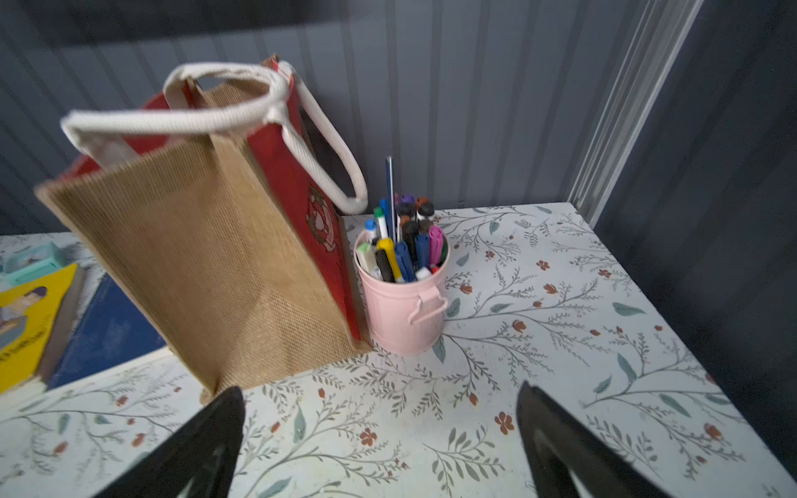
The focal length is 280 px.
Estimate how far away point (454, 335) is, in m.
0.332
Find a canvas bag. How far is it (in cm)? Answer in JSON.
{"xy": [195, 196], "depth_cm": 20.1}
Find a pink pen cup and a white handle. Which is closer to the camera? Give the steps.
Pink pen cup: at (405, 308), depth ≈ 25.8 cm
White handle: at (95, 130), depth ≈ 17.8 cm
Compare the depths: 17.8 < 25.8
Answer: white handle
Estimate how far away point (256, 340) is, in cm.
28.8
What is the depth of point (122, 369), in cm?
32.4
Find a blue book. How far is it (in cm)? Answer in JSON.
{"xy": [114, 336], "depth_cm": 34.3}
